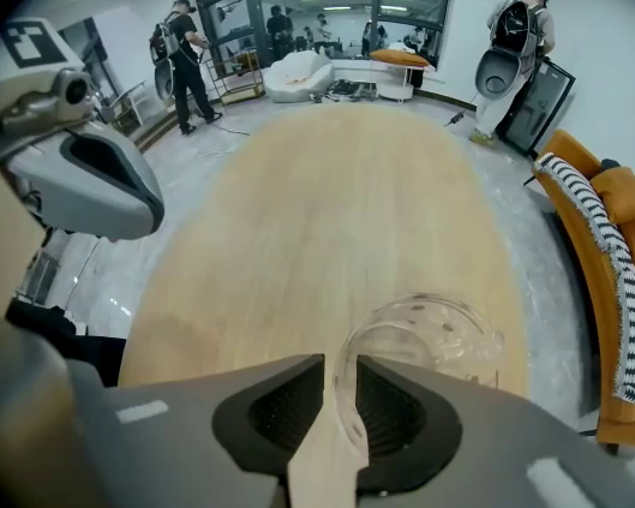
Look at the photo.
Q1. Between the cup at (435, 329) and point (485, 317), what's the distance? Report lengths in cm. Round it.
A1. 9

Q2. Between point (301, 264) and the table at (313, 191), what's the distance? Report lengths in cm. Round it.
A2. 11

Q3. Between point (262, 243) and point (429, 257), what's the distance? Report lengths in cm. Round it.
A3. 19

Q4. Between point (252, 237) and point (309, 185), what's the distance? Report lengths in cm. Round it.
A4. 11

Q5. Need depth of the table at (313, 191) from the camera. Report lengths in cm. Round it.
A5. 25

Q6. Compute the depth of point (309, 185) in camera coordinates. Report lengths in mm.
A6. 257

